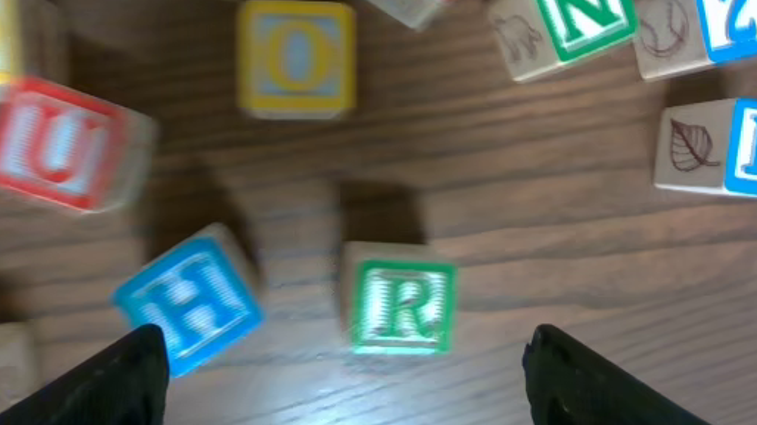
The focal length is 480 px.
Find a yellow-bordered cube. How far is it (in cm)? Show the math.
Location: (296, 34)
Edge pixels: (296, 2), (296, 118)
Size in the image = 118 - 2 = 116 px
Physical size ~ 3.2 cm
Distance = focal length * physical size / size in the image = 480 * 3.2 / 116 = 13.2 cm
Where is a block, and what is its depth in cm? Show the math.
Location: (187, 294)
Edge pixels: (163, 254), (225, 347)
Size in the image = sqrt((225 - 163)**2 + (347 - 254)**2) = 112 px
Physical size ~ 3.1 cm
Distance = focal length * physical size / size in the image = 480 * 3.1 / 112 = 13.3 cm
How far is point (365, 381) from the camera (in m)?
0.170
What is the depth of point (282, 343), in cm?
16.5
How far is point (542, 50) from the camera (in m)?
0.148
